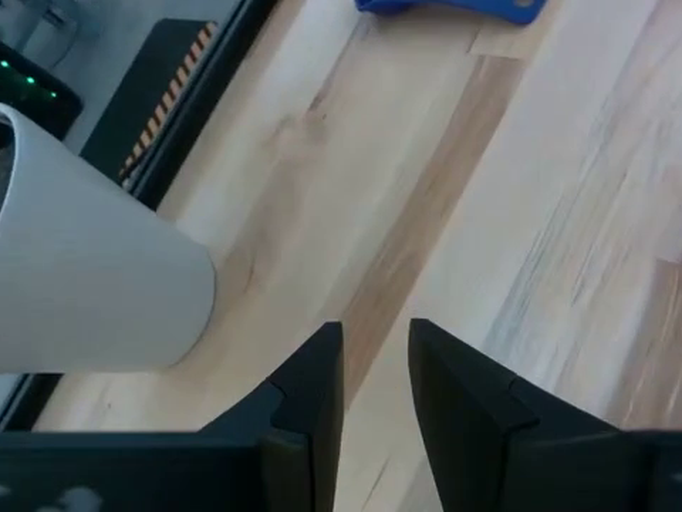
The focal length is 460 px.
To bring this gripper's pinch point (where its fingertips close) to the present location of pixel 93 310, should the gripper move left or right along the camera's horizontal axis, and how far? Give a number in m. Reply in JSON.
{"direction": "left", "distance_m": 0.132}

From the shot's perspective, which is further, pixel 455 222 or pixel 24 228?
pixel 455 222

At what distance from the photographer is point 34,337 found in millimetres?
209

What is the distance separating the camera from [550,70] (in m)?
0.242

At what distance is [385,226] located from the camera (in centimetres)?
25.6

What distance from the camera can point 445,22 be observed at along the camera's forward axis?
28.6 cm

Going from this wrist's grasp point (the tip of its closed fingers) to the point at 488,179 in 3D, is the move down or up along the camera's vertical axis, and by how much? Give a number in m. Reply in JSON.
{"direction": "up", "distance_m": 0.059}

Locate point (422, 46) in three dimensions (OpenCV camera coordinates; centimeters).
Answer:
(5.1, -13.1, 28.8)

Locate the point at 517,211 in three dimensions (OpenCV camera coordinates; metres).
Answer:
(0.085, -0.022, 0.224)

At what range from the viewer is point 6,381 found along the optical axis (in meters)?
0.362

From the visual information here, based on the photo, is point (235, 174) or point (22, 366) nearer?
point (22, 366)

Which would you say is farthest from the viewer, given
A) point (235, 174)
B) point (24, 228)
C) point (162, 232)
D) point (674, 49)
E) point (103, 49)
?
point (103, 49)

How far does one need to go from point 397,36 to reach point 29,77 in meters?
2.778

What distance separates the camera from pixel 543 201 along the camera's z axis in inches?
8.66

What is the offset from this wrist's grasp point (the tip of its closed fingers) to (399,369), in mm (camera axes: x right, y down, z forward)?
(21, 35, 116)

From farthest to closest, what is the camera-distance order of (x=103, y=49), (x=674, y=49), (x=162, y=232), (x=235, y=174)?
(x=103, y=49) → (x=235, y=174) → (x=162, y=232) → (x=674, y=49)

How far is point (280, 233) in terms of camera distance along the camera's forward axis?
29.1cm

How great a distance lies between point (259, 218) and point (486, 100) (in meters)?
0.155

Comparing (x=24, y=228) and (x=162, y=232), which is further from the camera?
(x=162, y=232)

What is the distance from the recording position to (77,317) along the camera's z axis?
22.1 cm

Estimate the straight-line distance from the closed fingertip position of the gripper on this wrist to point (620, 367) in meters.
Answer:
0.129

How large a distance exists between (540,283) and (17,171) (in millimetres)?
233

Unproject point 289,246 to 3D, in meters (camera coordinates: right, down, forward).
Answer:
(-0.032, -0.006, 0.284)

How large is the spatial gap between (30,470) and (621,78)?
0.266 m

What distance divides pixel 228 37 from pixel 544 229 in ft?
0.951

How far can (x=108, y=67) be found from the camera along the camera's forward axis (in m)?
2.404

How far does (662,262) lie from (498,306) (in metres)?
0.067
